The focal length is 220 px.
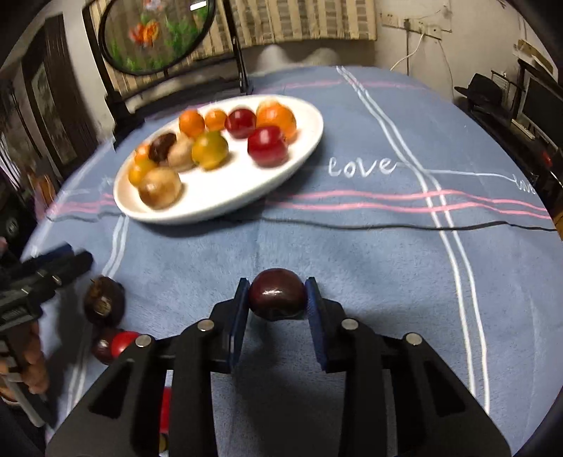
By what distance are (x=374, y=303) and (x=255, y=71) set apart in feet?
3.662

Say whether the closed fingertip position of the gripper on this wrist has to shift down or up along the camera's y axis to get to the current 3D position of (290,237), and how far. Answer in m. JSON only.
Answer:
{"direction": "up", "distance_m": 0.031}

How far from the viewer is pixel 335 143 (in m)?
0.218

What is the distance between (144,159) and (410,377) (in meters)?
0.282

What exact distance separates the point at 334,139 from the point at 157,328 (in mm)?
248

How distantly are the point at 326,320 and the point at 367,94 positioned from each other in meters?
0.365

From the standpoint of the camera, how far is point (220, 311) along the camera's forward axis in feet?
0.292

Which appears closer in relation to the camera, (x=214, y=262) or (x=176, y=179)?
(x=214, y=262)

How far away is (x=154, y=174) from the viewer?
0.584 ft

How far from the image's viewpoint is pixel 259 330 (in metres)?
0.118

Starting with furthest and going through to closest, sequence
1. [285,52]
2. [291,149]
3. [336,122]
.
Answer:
[285,52], [336,122], [291,149]

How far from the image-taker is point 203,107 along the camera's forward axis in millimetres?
410

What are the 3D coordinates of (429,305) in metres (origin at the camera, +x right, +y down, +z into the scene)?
(0.094, 0.047, 0.105)

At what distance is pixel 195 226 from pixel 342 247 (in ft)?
0.390

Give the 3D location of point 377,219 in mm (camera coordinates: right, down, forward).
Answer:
(74, -8, 149)

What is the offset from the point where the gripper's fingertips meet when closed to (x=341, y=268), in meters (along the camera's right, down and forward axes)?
(0.039, -0.012, 0.004)

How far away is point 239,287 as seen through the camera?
111 mm

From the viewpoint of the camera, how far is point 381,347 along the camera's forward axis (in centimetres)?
6.6

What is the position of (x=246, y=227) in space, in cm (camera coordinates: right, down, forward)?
(-2.5, -0.1, 16.5)

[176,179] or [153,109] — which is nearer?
[176,179]

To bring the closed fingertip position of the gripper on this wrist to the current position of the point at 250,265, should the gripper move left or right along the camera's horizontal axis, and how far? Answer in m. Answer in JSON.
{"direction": "left", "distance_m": 0.020}

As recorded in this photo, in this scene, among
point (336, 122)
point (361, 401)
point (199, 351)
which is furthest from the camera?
point (336, 122)

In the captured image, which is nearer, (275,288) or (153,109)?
(275,288)

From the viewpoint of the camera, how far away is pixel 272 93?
36.2cm

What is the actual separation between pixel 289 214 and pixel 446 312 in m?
0.136

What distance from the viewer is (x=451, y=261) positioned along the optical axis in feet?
0.381

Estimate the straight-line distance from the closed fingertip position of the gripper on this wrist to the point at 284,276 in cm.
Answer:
2.0
